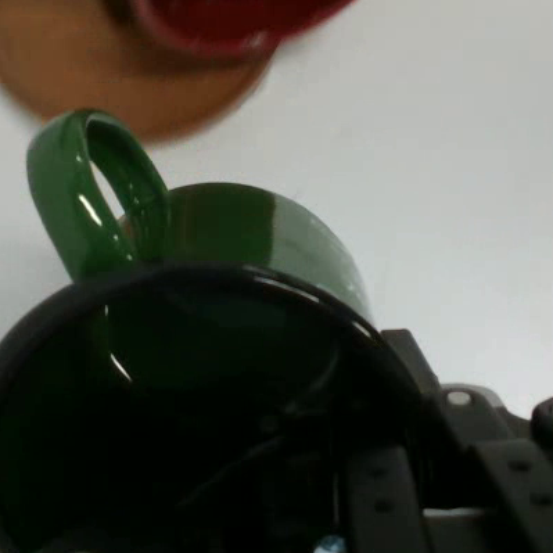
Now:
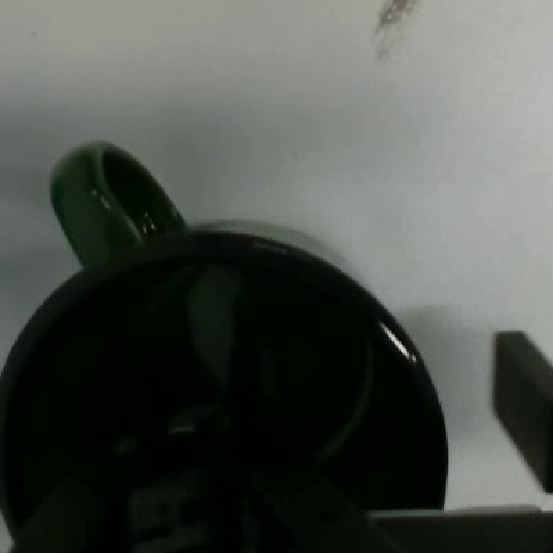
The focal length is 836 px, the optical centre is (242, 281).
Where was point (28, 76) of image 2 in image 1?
out of view
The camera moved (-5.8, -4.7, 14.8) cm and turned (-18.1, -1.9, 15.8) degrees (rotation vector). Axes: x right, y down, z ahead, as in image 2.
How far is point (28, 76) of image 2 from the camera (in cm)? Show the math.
Same point in image 1: out of view, so can't triangulate
Depth by eye ≈ 24.2 cm
